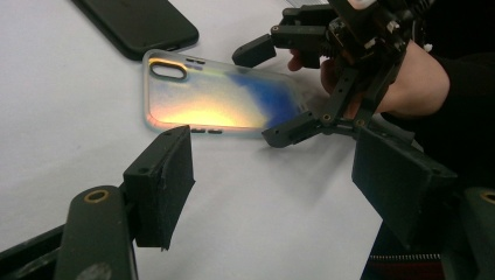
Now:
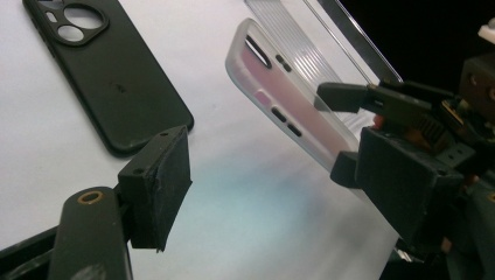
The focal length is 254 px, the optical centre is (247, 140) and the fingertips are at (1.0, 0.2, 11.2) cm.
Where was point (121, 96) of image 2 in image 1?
[126, 9]
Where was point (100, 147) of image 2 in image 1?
[115, 51]
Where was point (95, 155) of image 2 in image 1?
[112, 58]
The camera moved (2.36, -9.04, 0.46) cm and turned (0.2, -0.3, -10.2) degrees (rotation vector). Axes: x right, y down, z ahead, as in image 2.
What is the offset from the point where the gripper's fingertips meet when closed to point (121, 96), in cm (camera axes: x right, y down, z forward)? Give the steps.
Match in image 1: (126, 9)
Lens distortion: small
Corrected for the turn = (126, 9) rotated by (-0.2, 0.3, 10.2) degrees = (153, -9)
Parallax in y = -9 - 96 = -105 px
Pixels from centre = -9 - 140 = -149 px
Depth = (focal length * move down - pixels from centre * move ahead) / parallax = (254 * (-9.04) - (-149) * 0.46) / (-105) = (-2296.16 - (-68.54)) / (-105) = -2227.62 / (-105) = 21.2 cm
Right of the camera = (x - centre x) * depth / focal length = (121 - 247) * 21.2 / 254 = -10.5 cm
Down from the camera = (y - centre y) * depth / focal length = (96 - 140) * 21.2 / 254 = -3.7 cm
Offset = (right, down, depth) - fingertips = (-10.5, -3.7, 21.2) - (1.0, 0.2, 11.2) = (-11.5, -3.9, 10.0) cm
Between the fingers? no
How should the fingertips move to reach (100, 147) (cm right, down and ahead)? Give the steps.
Match in image 1: (115, 51)
Lens distortion: small
Corrected for the turn = (115, 51) rotated by (-0.2, 0.3, 10.2) degrees = (135, 30)
Parallax in y = 30 - 147 = -117 px
Pixels from centre = 30 - 140 = -110 px
Depth = (focal length * move down - pixels from centre * move ahead) / parallax = (254 * (-9.04) - (-110) * 0.46) / (-117) = (-2296.16 - (-50.6)) / (-117) = -2245.56 / (-117) = 19.2 cm
Right of the camera = (x - centre x) * depth / focal length = (100 - 247) * 19.2 / 254 = -11.1 cm
Down from the camera = (y - centre y) * depth / focal length = (147 - 140) * 19.2 / 254 = 0.5 cm
Offset = (right, down, depth) - fingertips = (-11.1, 0.5, 19.2) - (1.0, 0.2, 11.2) = (-12.1, 0.3, 8.0) cm
Between the fingers? no
